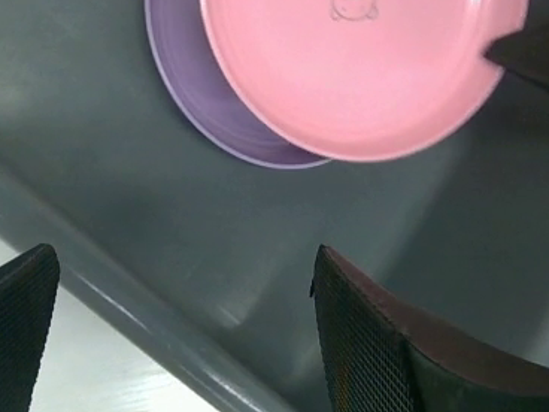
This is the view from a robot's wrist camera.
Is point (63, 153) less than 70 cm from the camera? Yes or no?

Yes

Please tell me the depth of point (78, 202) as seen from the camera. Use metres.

I'd say 0.341 m.

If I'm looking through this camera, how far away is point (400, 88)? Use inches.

14.3 in or so.

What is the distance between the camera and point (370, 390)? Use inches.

It's about 3.8 in away.

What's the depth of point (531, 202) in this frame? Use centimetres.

The camera is 41.7 cm from point (531, 202).

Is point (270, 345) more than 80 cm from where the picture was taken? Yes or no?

No

